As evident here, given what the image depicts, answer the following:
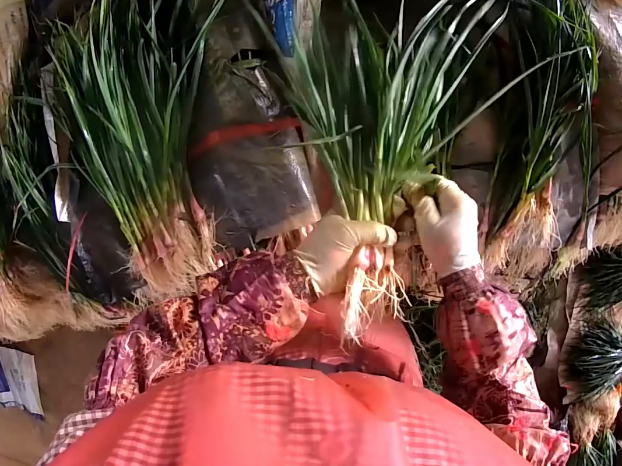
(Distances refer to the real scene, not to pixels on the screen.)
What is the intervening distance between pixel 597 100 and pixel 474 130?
0.769 feet

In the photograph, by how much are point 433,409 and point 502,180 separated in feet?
1.208

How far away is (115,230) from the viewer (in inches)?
21.00

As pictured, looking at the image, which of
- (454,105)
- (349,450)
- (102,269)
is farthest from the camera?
(102,269)

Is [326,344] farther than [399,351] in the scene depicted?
No

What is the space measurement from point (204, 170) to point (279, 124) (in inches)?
5.21

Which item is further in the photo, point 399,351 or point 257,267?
point 399,351

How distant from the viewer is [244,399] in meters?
0.218

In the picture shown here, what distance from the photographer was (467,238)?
35.1cm

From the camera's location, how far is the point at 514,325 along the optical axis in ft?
1.028

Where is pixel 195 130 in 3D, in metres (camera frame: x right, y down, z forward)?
(-0.177, -0.161, 0.519)

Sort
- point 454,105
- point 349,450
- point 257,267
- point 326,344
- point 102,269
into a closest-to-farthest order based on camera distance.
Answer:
point 349,450 → point 257,267 → point 326,344 → point 454,105 → point 102,269

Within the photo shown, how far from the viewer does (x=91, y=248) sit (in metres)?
0.536

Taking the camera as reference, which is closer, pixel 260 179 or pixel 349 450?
pixel 349 450

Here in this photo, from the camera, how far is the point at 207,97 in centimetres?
49.5

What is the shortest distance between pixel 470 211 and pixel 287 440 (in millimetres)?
291

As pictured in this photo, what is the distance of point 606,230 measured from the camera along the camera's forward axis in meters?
0.481

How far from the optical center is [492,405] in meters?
0.300

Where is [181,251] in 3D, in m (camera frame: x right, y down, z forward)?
(-0.201, 0.026, 0.533)

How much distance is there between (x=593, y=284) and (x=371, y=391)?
1.460 m

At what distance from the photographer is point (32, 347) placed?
1416 mm

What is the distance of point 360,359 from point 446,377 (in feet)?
0.343

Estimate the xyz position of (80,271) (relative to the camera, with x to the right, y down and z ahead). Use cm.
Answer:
(-44.7, 6.4, 58.6)
